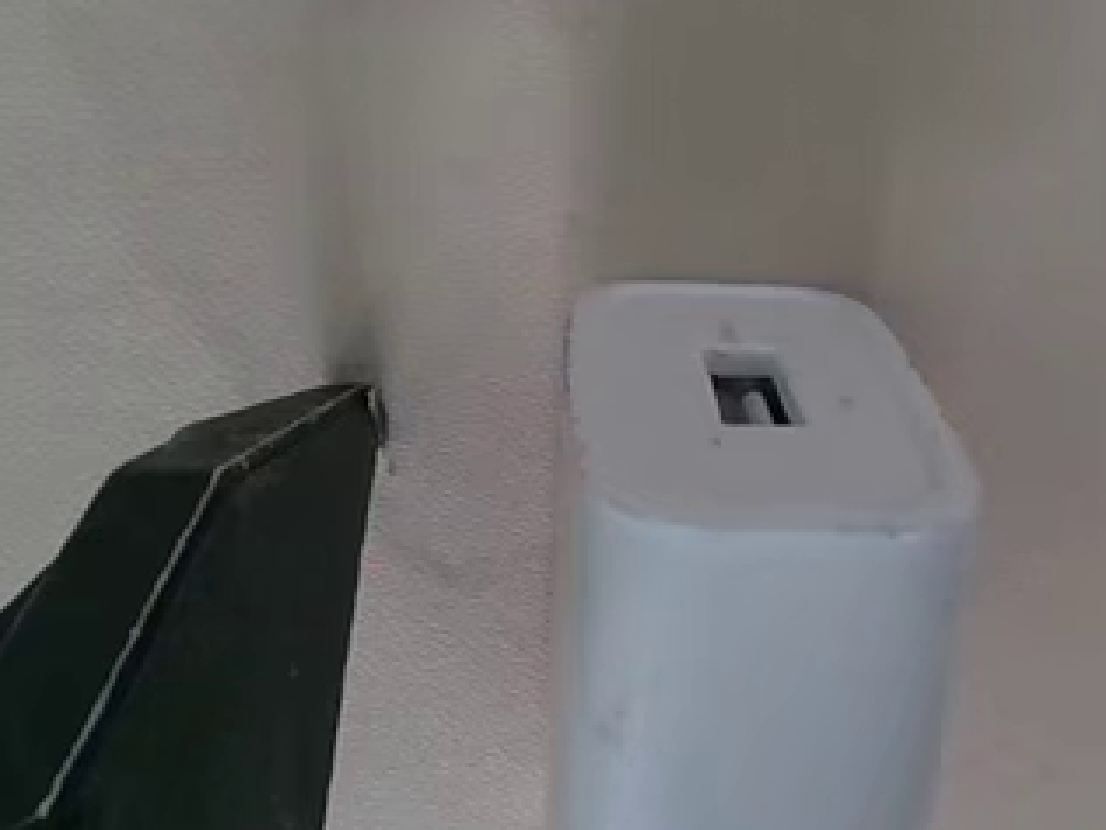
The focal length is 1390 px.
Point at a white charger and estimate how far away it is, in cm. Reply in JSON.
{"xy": [768, 544], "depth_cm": 8.0}
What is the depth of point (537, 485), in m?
0.11
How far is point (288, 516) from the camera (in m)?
0.08
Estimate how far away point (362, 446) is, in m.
0.09
